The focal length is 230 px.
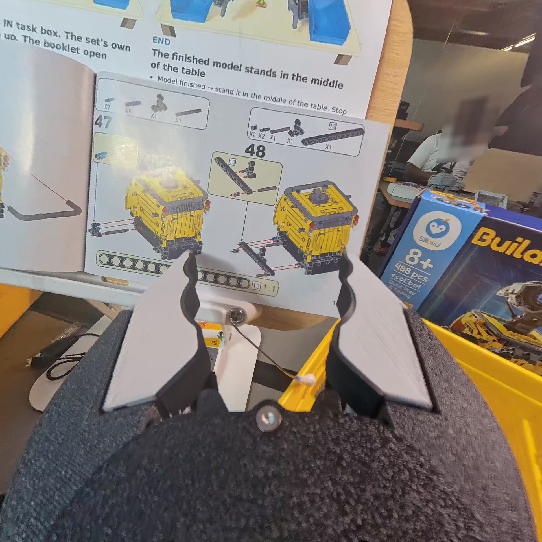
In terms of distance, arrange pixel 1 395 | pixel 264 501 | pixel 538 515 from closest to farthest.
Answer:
pixel 264 501, pixel 538 515, pixel 1 395

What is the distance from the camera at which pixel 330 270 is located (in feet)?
0.499

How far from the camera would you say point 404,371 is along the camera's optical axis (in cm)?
6.6

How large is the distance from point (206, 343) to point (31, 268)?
0.197 meters

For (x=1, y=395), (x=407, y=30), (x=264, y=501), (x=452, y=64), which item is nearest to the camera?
(x=264, y=501)

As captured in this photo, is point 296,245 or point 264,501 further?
point 296,245

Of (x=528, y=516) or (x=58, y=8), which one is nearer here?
(x=528, y=516)

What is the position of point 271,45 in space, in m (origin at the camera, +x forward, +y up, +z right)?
(0.140, 0.138, 0.001)

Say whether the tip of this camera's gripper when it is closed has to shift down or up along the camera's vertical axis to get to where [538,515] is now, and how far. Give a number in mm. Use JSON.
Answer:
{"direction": "down", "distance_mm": 208}

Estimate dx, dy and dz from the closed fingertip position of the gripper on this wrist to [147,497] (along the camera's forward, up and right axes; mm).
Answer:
(-112, -55, -22)

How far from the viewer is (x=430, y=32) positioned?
254.3cm

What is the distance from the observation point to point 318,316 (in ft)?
0.552

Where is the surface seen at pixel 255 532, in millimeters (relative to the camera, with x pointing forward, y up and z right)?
(37, -43, -3)

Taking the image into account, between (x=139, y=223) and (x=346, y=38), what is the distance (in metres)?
0.174

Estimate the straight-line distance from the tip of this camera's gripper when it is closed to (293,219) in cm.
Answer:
2.5

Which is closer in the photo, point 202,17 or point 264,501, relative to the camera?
point 264,501

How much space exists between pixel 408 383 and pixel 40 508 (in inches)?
3.31

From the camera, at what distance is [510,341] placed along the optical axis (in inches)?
10.10

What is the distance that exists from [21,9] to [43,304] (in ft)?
1.098

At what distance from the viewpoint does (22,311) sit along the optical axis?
308 millimetres

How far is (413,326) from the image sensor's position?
3.15 inches

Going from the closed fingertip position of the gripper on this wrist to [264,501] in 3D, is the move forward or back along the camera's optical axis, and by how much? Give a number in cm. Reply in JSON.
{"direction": "back", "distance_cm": 11.2}

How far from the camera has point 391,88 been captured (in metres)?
0.143

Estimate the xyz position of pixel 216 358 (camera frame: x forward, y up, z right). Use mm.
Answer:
(288, -110, -69)

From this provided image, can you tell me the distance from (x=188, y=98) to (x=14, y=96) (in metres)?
0.104

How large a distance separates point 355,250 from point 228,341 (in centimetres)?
22.0

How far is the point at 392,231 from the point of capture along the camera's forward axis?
201.6cm
